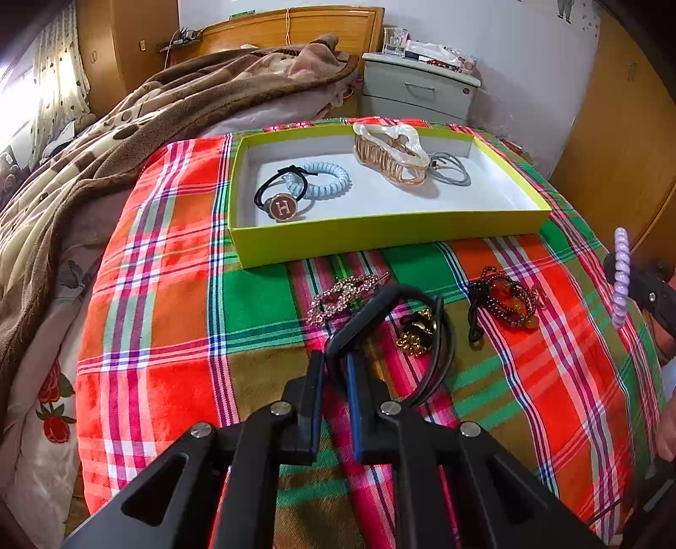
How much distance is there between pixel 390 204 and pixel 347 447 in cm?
17.6

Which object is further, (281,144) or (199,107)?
(199,107)

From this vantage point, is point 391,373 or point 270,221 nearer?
point 391,373

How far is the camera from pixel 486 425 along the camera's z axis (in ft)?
0.360

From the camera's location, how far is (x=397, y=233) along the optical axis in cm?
16.3

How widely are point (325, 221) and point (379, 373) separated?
8.7 cm

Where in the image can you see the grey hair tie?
[451, 169]

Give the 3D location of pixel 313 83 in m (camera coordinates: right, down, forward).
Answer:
(-0.052, -0.509, 0.490)

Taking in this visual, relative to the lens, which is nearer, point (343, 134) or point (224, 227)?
point (224, 227)

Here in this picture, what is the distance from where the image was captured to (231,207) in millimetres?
151

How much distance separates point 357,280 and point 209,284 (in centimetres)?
9.4

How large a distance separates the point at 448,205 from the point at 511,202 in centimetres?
9.8

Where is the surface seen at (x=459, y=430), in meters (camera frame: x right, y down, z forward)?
(0.037, 0.042, 0.063)

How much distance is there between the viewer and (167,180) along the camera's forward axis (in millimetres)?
218

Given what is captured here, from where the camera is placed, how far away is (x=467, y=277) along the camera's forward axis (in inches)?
6.55

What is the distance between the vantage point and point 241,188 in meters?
0.187

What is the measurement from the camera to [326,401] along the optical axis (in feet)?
0.391

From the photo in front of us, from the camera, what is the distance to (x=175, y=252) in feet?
0.546
